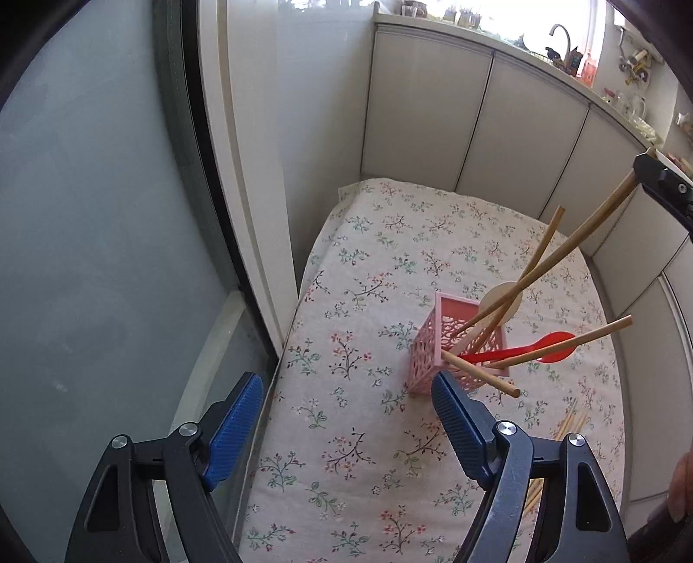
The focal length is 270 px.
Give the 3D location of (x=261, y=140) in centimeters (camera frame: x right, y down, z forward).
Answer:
(-5.6, -10.7, 14.4)

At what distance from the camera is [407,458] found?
248 mm

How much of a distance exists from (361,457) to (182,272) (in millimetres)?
239

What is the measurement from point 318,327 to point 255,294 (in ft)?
0.43

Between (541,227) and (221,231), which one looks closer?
(221,231)

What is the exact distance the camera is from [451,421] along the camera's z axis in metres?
0.09

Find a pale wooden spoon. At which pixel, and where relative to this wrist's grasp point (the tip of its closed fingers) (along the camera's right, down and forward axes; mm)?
(493, 294), offset (139, -44, 98)

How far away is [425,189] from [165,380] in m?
0.58

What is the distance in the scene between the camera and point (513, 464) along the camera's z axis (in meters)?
0.05

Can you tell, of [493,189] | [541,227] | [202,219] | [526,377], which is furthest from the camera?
[493,189]

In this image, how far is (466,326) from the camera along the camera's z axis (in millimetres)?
240

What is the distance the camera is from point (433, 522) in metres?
0.20

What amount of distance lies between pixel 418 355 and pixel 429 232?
27.2 cm

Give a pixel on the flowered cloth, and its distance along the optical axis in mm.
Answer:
[368, 454], 249 mm

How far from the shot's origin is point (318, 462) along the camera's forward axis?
241mm

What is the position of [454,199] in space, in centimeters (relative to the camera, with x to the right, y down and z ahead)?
(23.7, -23.1, 52.7)

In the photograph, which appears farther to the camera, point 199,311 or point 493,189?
point 493,189

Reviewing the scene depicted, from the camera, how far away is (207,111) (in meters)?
0.09

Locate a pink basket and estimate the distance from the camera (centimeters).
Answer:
[427,351], 24.6 centimeters

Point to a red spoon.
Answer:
(532,348)

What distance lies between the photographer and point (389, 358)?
12.38 inches
